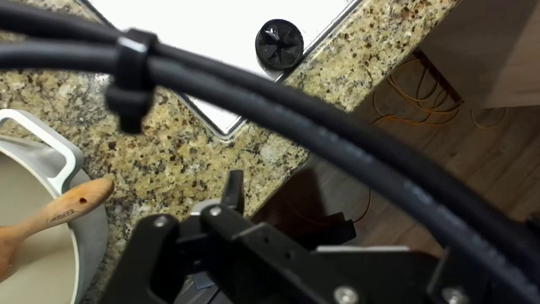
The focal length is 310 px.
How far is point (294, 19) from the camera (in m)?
0.395
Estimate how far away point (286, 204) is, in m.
1.305
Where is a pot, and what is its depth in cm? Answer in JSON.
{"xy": [59, 256], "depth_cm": 37.1}
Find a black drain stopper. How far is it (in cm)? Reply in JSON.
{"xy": [278, 40], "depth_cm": 38.6}
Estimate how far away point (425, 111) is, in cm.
135.2
